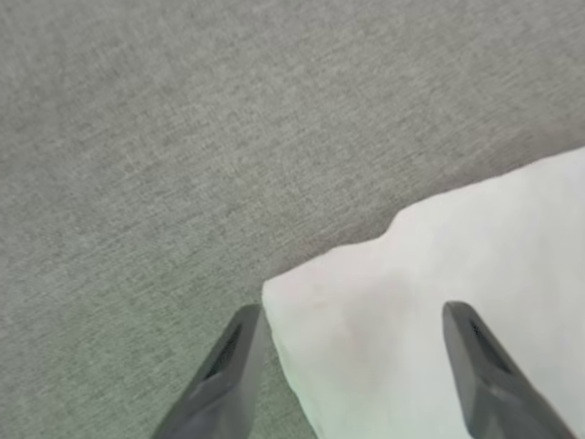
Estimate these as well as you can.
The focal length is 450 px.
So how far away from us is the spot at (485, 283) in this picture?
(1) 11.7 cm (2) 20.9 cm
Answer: 1
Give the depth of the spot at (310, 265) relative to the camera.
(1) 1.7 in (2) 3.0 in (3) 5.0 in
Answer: 3
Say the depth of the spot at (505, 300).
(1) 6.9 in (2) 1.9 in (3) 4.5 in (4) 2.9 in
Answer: 3
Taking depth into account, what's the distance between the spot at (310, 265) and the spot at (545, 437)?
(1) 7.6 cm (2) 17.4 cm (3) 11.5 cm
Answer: 1
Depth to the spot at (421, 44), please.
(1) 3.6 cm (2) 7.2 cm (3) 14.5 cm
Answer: 3
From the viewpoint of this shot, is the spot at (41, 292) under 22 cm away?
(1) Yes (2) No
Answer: 1
